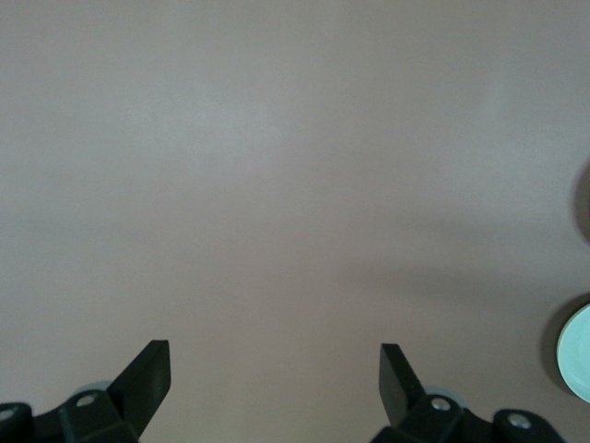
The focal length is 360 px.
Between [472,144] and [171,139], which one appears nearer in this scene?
[472,144]

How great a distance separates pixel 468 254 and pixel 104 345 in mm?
678

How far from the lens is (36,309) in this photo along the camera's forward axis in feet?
2.202

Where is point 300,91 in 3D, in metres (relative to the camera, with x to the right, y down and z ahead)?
(0.003, -0.214, 0.572)

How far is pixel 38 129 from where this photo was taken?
617 millimetres

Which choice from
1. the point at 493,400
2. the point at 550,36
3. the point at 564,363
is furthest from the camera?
the point at 493,400

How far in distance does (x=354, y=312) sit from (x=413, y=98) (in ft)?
1.199

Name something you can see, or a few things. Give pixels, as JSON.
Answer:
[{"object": "pale green plate", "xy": [578, 365]}]

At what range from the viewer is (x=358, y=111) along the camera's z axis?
569 mm

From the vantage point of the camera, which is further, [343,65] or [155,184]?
[155,184]

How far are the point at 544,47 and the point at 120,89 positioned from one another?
0.673 metres

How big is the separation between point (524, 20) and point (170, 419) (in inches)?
35.82

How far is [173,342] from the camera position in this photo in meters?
0.658

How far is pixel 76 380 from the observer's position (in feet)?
2.254

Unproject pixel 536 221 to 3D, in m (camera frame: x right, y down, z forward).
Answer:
(0.385, -0.007, 0.572)

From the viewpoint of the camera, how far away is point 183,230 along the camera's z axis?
24.53 inches

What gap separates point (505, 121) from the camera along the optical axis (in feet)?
1.816

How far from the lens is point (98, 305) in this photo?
659mm
